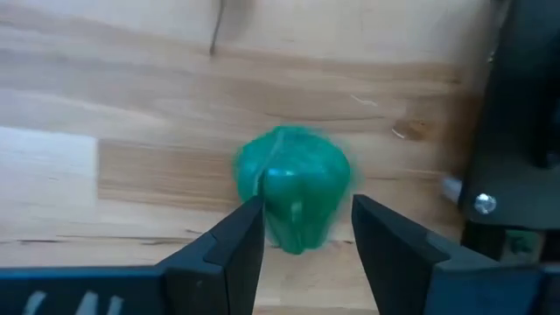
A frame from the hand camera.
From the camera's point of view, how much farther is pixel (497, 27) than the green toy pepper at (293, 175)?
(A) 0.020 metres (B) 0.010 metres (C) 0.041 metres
A

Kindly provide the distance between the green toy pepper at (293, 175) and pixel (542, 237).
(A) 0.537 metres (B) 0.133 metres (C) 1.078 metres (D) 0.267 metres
B

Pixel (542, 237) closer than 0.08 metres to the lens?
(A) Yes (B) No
B

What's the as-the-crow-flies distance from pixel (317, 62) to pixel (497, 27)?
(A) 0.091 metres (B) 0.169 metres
A

